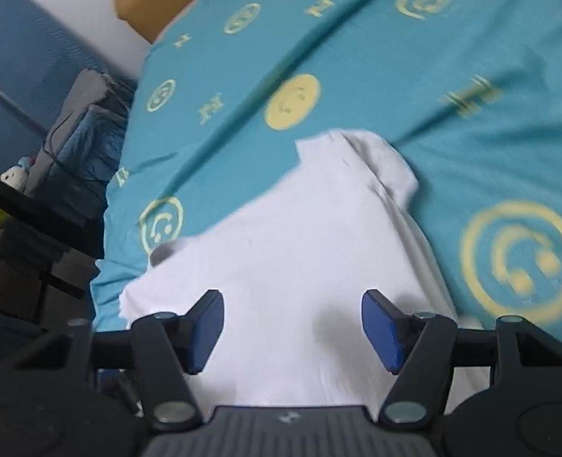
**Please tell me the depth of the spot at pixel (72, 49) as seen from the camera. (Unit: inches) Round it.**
The camera is separated from the spot at pixel (72, 49) by 45 in.

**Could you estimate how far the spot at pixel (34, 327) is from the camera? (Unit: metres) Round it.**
The camera is separated from the spot at pixel (34, 327) by 1.13 m.

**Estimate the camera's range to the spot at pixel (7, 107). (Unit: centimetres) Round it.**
From where the picture was taken, the spot at pixel (7, 107) is about 122 cm away.

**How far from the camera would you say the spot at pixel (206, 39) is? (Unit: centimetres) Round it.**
The estimated depth of the spot at pixel (206, 39) from the camera is 68 cm.

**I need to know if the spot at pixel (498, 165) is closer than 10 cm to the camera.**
No

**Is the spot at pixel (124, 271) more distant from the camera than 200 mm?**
Yes

